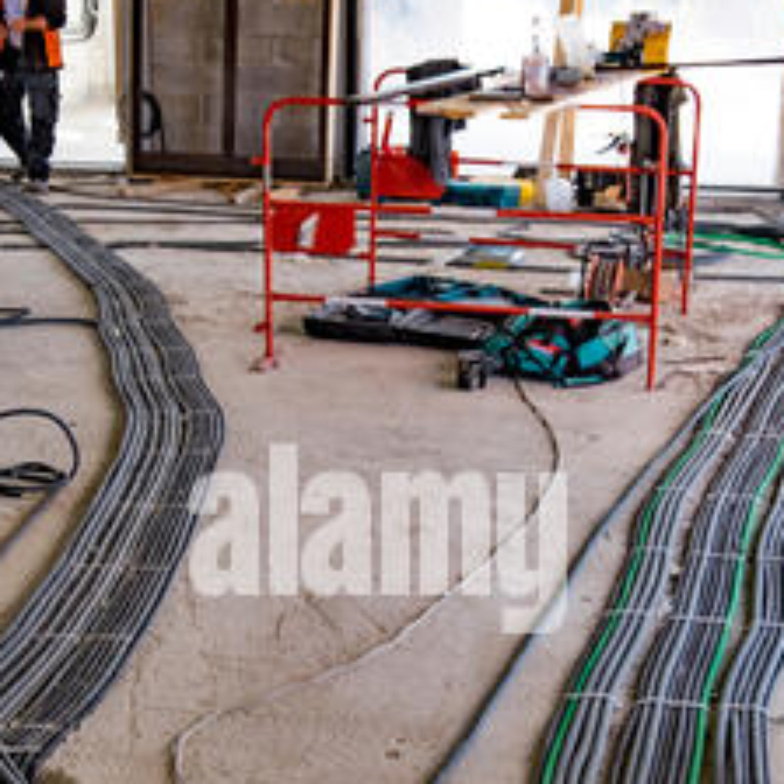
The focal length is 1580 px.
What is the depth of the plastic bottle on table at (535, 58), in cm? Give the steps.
Edge pixels: (536, 16), (535, 99)
Real span ≈ 32.4 cm
Apparent span = √((536 - 535)² + (99 - 16)²) = 83 px
Distance = focal length · real span / apparent span = 1580 · 32.4 / 83 = 616.8 cm
